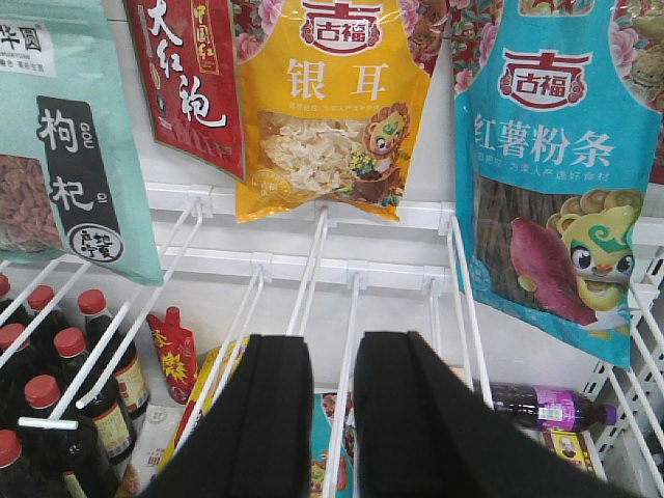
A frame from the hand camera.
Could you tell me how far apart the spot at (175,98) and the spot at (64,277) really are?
0.374 metres

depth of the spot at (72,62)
0.242 metres

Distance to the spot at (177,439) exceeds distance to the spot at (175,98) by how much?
0.180 metres

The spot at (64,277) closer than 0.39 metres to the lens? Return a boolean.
false

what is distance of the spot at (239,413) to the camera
0.086 metres

